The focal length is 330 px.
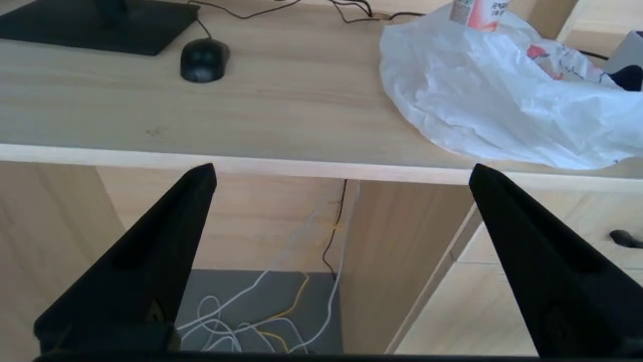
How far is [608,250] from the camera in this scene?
404mm

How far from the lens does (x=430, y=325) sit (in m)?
0.53

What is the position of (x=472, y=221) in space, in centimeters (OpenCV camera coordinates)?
(17.1, 4.1, 37.5)

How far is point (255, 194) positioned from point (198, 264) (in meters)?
0.40

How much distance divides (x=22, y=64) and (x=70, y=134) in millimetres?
170

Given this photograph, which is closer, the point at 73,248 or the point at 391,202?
the point at 391,202

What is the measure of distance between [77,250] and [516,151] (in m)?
0.91

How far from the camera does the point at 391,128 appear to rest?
342 mm

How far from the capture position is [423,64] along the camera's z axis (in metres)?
0.34

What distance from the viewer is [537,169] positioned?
0.31m

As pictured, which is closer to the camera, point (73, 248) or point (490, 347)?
point (490, 347)

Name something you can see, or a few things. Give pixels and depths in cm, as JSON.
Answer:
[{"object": "shopping bag", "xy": [503, 91], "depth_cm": 26.6}]

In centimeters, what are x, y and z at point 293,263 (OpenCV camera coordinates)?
(-10.1, 27.2, 115.0)

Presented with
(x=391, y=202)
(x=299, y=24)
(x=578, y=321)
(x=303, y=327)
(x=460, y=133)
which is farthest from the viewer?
(x=303, y=327)

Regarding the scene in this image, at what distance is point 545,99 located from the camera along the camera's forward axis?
248mm

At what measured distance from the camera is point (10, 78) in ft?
1.12

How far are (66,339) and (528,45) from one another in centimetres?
56.1

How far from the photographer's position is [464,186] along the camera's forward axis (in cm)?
37.9
